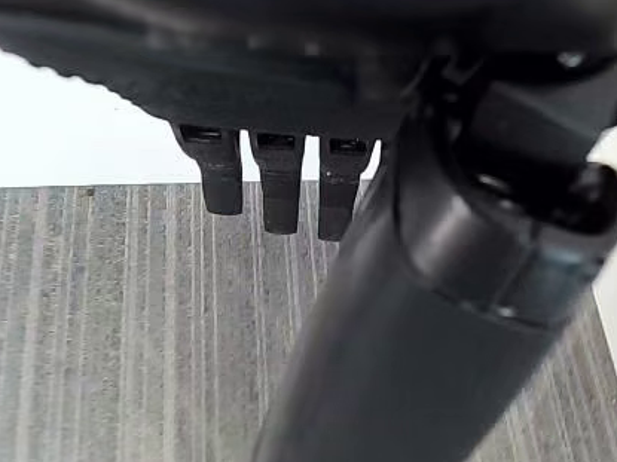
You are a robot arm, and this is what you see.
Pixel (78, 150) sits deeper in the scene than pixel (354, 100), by 54 centimeters.
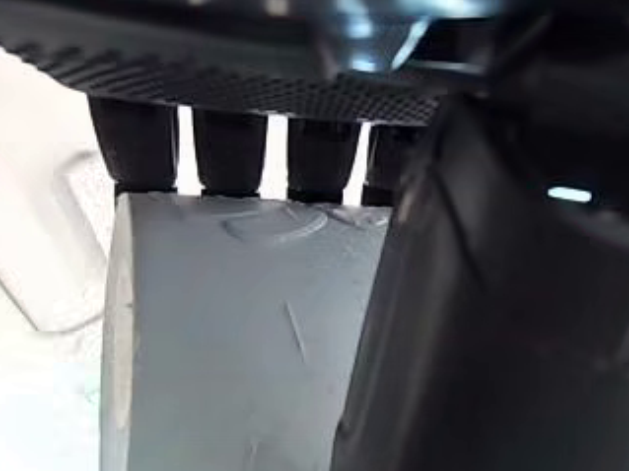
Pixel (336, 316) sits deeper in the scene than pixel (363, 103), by 2 centimeters.
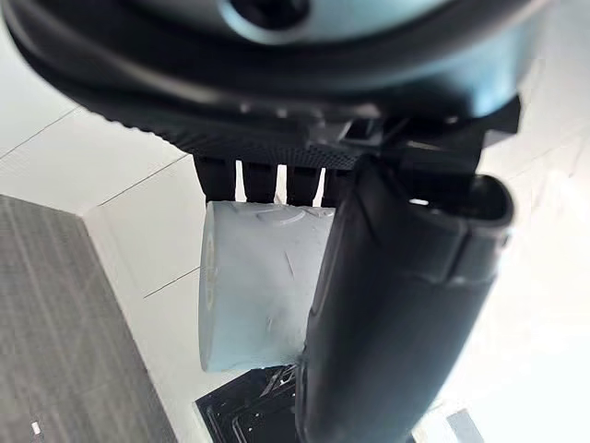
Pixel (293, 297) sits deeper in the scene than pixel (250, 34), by 6 centimeters.
